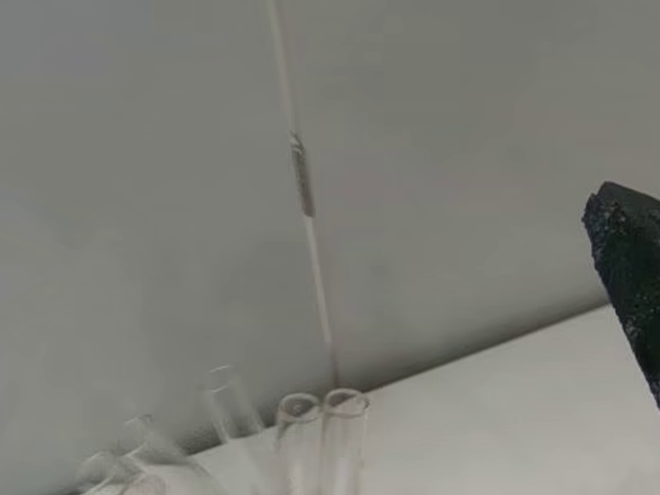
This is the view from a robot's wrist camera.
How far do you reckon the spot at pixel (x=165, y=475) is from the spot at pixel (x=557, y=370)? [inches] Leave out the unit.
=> 10.1
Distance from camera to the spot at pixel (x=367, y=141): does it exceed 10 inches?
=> Yes.
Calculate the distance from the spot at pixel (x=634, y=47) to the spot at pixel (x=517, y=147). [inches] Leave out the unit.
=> 2.9
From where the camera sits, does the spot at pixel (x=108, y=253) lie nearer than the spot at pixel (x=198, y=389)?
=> Yes.
